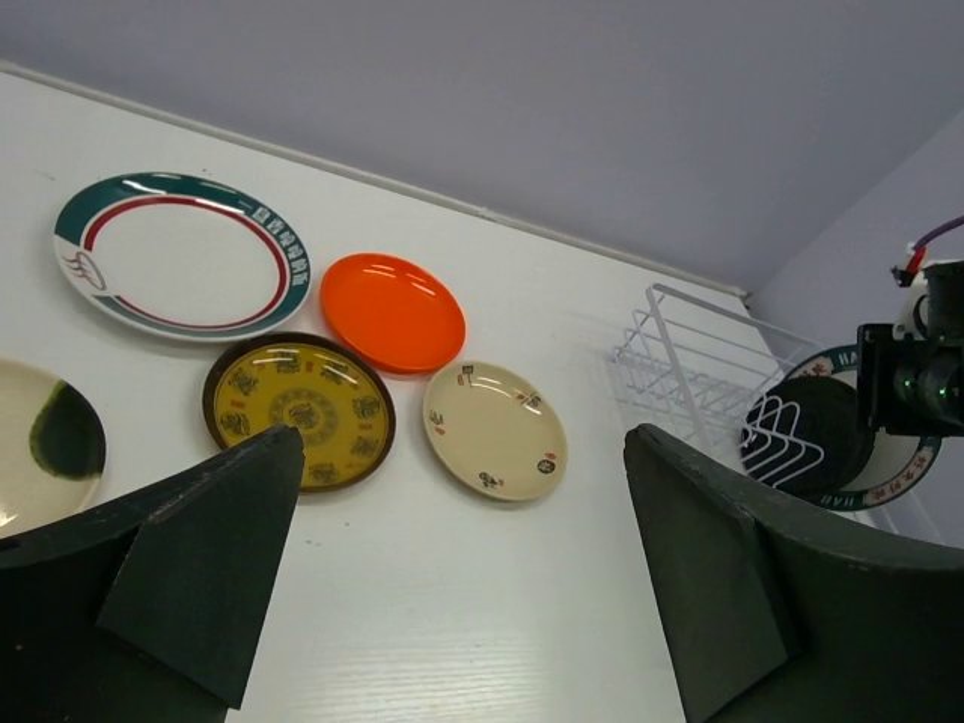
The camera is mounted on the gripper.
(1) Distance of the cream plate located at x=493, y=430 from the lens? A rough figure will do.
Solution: The camera is 56 cm from the cream plate located at x=493, y=430.
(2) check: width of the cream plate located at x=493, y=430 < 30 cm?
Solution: Yep
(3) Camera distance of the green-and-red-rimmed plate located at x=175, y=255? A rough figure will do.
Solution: That's 51 cm.
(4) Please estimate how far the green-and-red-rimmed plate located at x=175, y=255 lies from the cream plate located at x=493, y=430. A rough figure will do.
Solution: Straight line: 32 cm.
